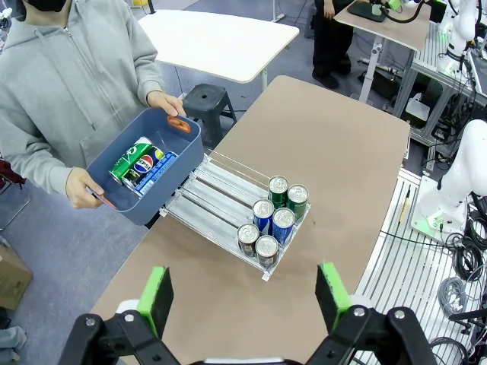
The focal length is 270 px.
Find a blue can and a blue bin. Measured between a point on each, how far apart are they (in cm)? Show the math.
Blue can: pixel (283, 218), depth: about 62.2 cm
Blue bin: pixel (176, 134), depth: about 76.7 cm
Offset across the image: about 36.1 cm
Depth offset = 76.7 - 62.2 = 14.5 cm
Total distance = sqrt(offset across the image^2 + depth offset^2) = sqrt(36.1^2 + 14.5^2) = 38.9 cm
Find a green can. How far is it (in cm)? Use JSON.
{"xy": [142, 144], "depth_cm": 71.7}
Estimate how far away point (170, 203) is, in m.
0.82
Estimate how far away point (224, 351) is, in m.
0.59
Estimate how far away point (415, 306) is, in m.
0.71
